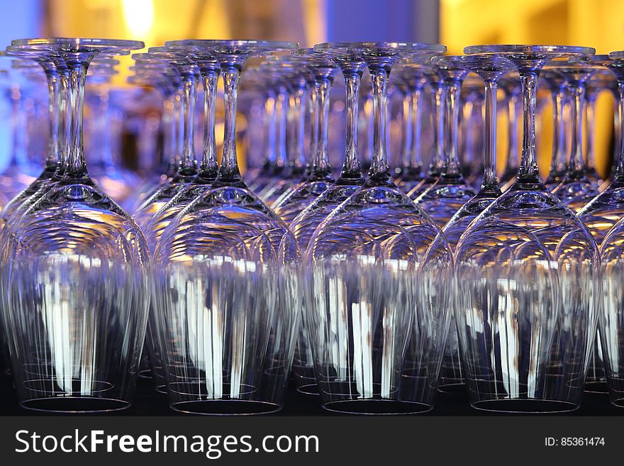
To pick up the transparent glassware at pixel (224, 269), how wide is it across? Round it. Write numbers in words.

three inches

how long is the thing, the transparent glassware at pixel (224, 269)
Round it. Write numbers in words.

eight inches

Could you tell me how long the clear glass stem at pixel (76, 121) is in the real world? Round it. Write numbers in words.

three inches

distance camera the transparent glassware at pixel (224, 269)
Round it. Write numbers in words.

forty-three inches

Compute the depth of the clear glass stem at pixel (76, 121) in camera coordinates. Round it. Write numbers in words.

forty-four inches

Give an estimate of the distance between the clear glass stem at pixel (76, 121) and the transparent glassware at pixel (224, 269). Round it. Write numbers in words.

five inches

